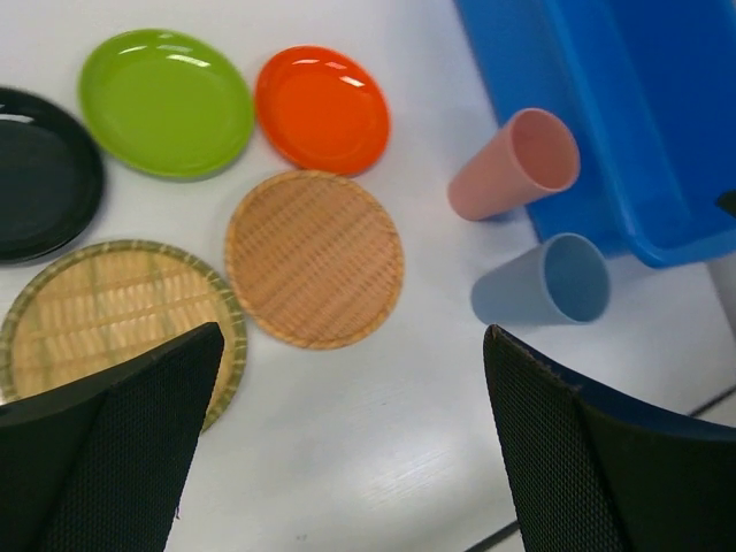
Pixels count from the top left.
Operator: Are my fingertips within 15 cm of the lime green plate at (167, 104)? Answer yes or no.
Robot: no
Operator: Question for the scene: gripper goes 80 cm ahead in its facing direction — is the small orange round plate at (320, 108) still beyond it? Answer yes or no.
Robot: no
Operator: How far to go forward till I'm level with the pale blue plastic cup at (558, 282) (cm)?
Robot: 21.2 cm from the fingertips.
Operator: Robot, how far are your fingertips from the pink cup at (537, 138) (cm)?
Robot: 40.6 cm away.
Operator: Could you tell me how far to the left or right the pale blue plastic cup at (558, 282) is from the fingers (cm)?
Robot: Should be 20.0 cm right.
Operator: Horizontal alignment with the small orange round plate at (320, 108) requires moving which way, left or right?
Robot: The answer is left.
